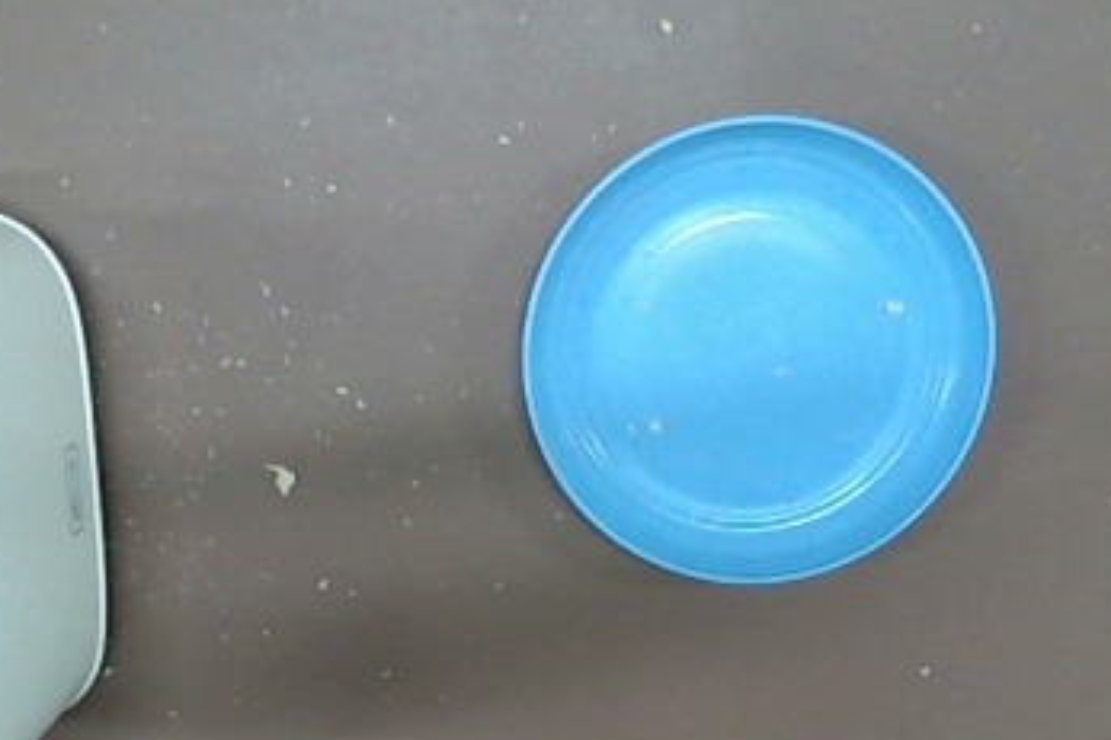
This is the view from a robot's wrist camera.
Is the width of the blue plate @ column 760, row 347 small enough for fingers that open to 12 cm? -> No
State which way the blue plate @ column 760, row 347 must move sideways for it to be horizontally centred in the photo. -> Left
